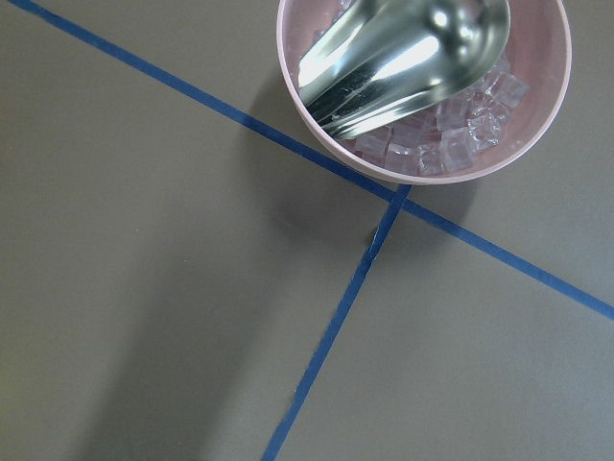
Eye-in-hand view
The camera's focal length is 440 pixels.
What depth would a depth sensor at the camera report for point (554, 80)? From where the picture was taken, point (554, 80) is about 30.5 cm away.
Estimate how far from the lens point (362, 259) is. The depth of point (362, 259) is 36.7 cm.
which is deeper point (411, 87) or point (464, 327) Comparing point (464, 327) and point (411, 87), the more distant object is point (464, 327).
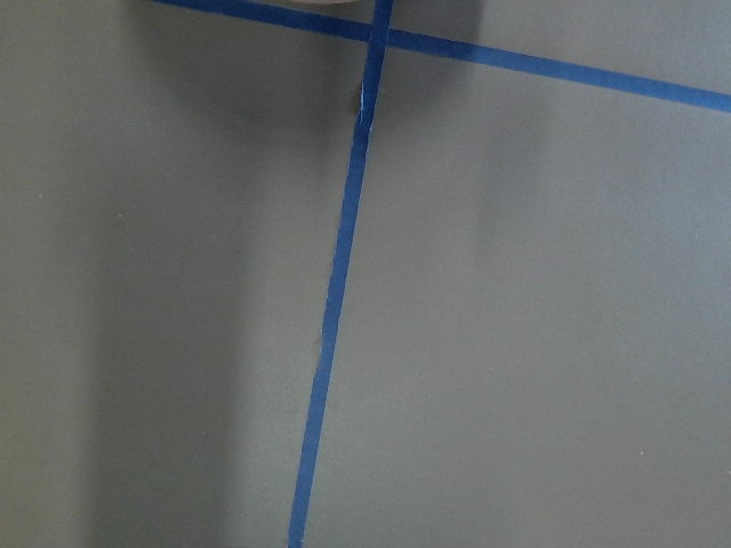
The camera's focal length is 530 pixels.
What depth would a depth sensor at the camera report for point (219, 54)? From where the picture was taken, point (219, 54) is about 29.9 cm away.
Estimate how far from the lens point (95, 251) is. The depth of point (95, 251) is 30.8 cm.
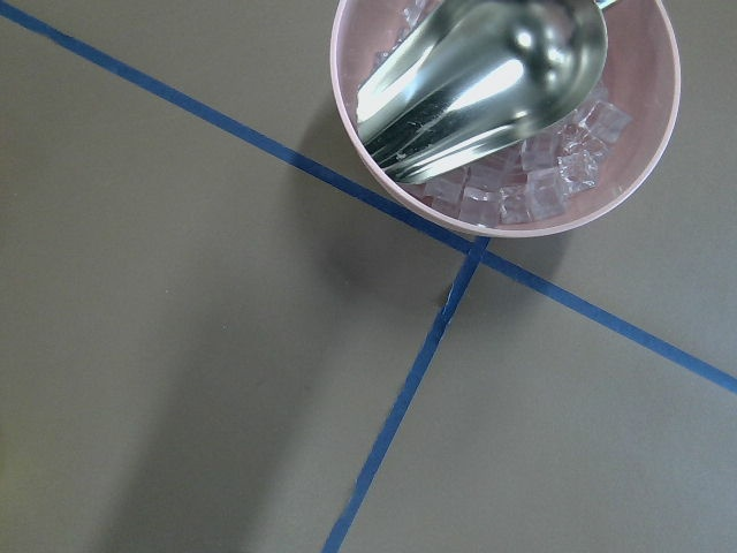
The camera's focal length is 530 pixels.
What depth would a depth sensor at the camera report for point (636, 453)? From where the picture was taken, point (636, 453) is about 36.9 cm away.
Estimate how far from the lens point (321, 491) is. The depth of point (321, 491) is 35.3 cm.
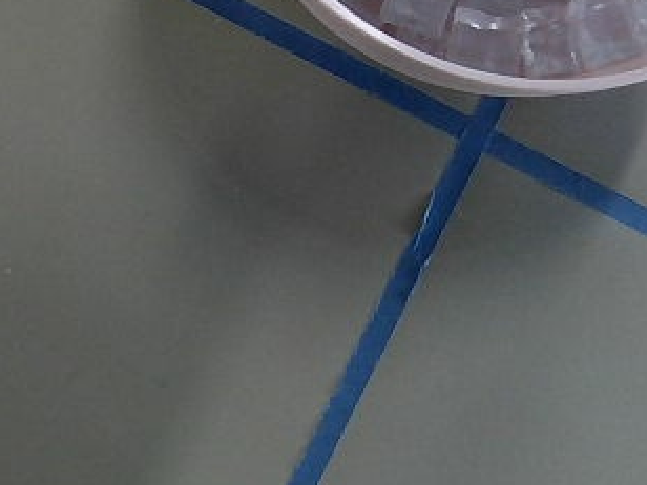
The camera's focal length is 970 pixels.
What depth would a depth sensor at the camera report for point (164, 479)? From where the picture was taken, point (164, 479) is about 35.1 cm away.
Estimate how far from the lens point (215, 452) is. The depth of point (215, 452) is 35.3 cm.
